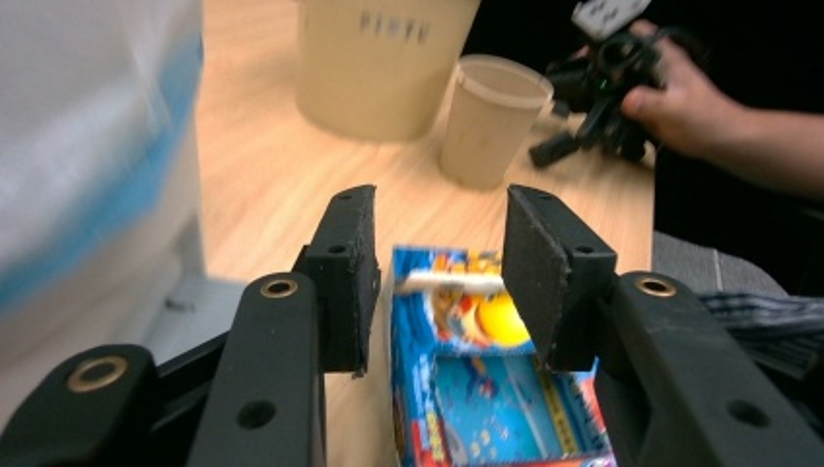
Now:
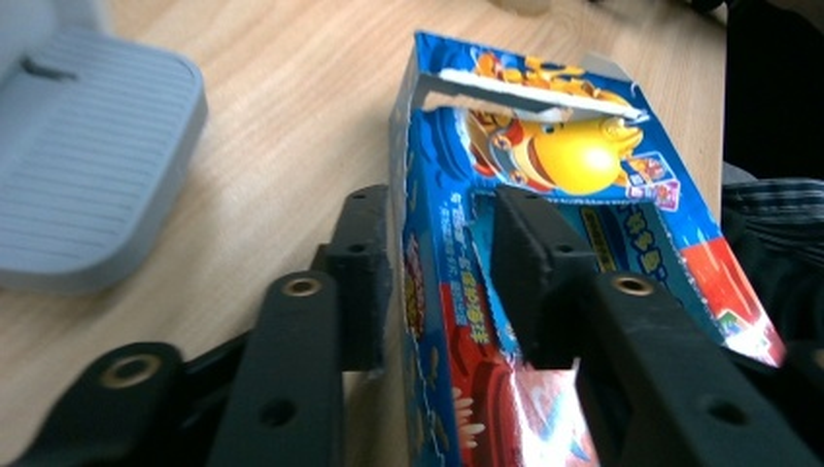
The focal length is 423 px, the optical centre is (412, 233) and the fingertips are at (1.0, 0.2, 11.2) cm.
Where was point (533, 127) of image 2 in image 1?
[478, 297]
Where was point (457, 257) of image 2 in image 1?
[424, 402]
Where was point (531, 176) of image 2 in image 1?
[476, 334]
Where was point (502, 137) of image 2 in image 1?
[455, 310]
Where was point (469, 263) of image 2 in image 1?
[432, 406]
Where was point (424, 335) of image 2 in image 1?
[404, 459]
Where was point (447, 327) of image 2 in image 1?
[417, 453]
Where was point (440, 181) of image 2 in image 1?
[412, 348]
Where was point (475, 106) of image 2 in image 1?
[437, 287]
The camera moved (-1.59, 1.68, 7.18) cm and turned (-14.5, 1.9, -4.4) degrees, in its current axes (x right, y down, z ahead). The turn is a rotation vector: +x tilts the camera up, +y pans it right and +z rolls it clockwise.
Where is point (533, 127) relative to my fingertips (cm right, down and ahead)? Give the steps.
Match in image 1: (478, 297)
Lens distortion: small
Corrected for the turn = (478, 297) rotated by (14.5, -1.9, 4.4) degrees = (462, 194)
Disparity in x = 462 - 533 = -71 px
Pixels from centre = 462 - 412 = 50 px
Depth = (focal length · move right - pixels from centre · move ahead) / disparity = (423 · (-1.59) - 50 · 7.18) / (-71) = (-672.57 - 359) / (-71) = -1031.57 / (-71) = 14.5 cm
Right of the camera = (x - centre x) · depth / focal length = (533 - 412) · 14.5 / 423 = 4.1 cm
Down from the camera = (y - centre y) · depth / focal length = (127 - 233) · 14.5 / 423 = -3.6 cm
From the fingertips = (right, down, depth) - fingertips = (4.1, -3.6, 14.5) - (1.0, 0.2, 11.2) = (3.1, -3.8, 3.3) cm
If I closed now, would that point be between the fingertips? no
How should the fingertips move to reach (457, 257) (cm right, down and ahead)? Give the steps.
Match in image 1: (424, 402)
Lens distortion: small
Corrected for the turn = (424, 402) rotated by (14.5, -1.9, 4.4) degrees = (401, 287)
Disparity in x = 401 - 457 = -56 px
Pixels from centre = 401 - 412 = -11 px
Depth = (focal length · move right - pixels from centre · move ahead) / disparity = (423 · (-1.59) - (-11) · 7.18) / (-56) = (-672.57 - (-78.98)) / (-56) = -593.59 / (-56) = 10.6 cm
Right of the camera = (x - centre x) · depth / focal length = (457 - 412) · 10.6 / 423 = 1.1 cm
Down from the camera = (y - centre y) · depth / focal length = (257 - 233) · 10.6 / 423 = 0.6 cm
From the fingertips = (right, down, depth) - fingertips = (1.1, 0.6, 10.6) - (1.0, 0.2, 11.2) = (0.1, 0.4, -0.6) cm
If I closed now, would that point be between the fingertips? yes
